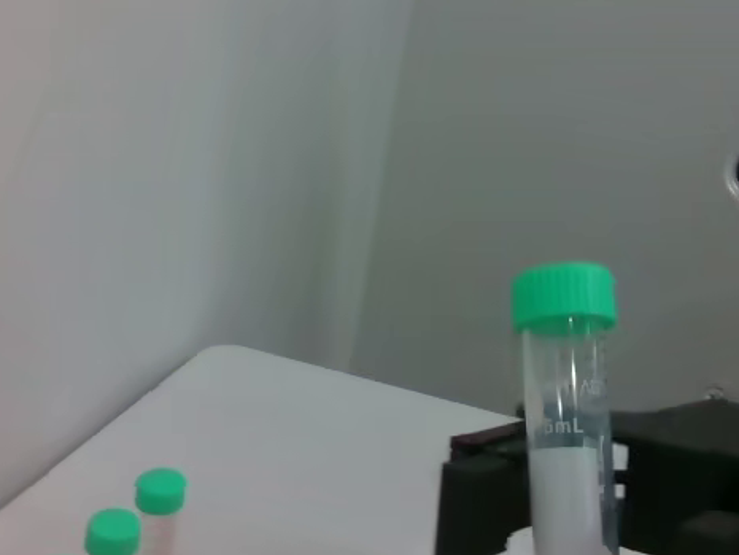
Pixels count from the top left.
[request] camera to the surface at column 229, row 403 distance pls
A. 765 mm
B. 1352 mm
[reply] A
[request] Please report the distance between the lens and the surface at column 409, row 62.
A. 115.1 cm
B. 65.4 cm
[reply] A
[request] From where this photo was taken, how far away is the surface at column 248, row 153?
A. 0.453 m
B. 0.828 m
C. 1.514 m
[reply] B
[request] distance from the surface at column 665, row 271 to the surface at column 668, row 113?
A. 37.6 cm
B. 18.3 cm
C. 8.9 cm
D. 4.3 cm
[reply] B
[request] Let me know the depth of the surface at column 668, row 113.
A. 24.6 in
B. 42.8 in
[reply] B
